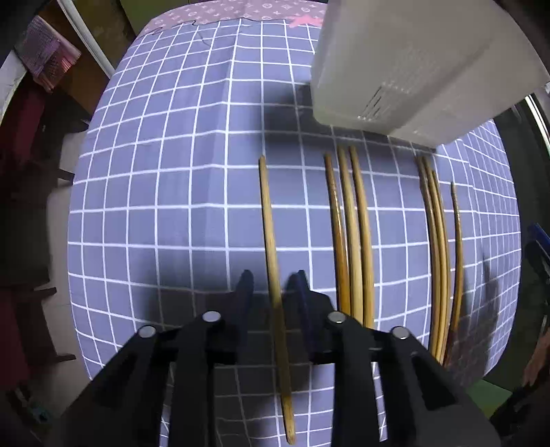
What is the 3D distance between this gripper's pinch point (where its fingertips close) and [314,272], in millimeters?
28

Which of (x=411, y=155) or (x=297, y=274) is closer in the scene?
(x=297, y=274)

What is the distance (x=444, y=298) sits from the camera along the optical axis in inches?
5.25

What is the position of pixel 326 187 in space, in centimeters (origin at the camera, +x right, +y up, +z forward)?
(3.7, 2.6, 14.2)

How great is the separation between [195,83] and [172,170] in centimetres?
8.7

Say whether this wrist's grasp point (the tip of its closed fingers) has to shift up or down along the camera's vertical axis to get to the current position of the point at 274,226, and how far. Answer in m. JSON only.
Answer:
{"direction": "up", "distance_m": 0.034}

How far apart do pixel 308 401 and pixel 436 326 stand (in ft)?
0.42

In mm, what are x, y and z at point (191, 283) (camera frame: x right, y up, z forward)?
(-53, -38, 129)

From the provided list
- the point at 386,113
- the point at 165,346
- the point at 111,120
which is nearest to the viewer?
the point at 165,346

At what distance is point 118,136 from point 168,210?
9.4 centimetres

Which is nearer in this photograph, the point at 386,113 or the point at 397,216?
the point at 386,113

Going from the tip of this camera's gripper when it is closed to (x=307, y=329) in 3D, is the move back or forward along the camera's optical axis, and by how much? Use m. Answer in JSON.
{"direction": "back", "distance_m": 0.053}

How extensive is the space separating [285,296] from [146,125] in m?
0.17

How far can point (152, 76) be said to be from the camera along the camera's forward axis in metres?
0.15

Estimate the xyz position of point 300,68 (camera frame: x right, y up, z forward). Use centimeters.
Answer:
(2.5, 14.4, 15.5)

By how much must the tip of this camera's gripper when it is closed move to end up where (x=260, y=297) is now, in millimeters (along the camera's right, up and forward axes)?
(-8, -11, 0)

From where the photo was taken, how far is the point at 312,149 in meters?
0.14

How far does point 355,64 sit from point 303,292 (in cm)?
12.1

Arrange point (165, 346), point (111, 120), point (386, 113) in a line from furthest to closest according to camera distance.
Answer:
point (111, 120), point (386, 113), point (165, 346)

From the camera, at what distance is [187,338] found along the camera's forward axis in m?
0.07

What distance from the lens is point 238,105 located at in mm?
146

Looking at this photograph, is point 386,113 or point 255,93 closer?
point 386,113

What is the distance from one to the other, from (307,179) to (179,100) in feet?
0.42

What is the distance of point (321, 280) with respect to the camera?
134mm

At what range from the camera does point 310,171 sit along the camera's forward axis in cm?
14.2

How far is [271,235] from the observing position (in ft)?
0.44

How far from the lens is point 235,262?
13.2cm
